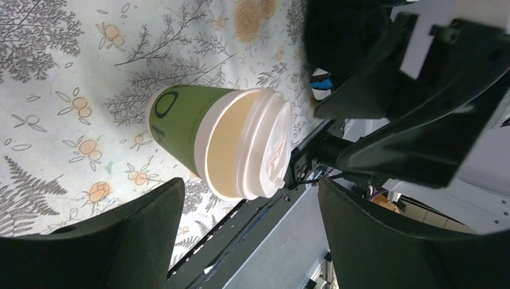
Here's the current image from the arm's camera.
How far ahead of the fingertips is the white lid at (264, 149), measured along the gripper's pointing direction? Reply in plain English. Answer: The gripper's remaining advance to be level with the white lid at (264, 149) is 2.9 cm.
